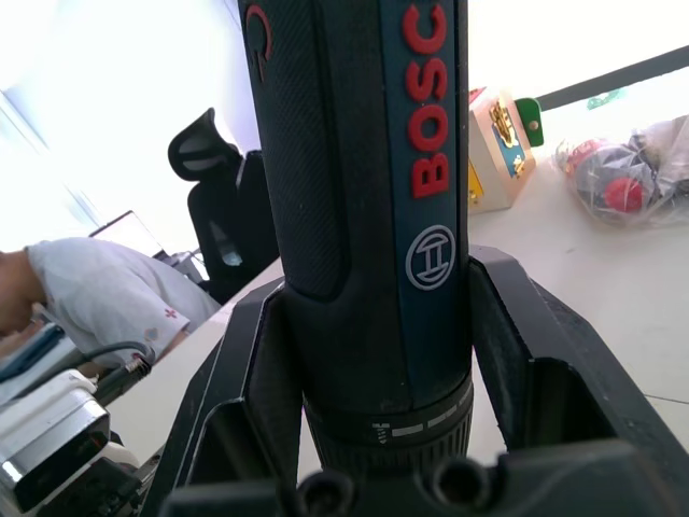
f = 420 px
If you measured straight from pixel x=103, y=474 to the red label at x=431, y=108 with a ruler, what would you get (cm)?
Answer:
Around 19.5 cm.
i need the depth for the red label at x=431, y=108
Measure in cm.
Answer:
6.3 cm from the camera.
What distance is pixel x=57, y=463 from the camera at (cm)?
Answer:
Close to 17.1 cm.
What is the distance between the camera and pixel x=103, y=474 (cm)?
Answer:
Depth: 17.4 cm.
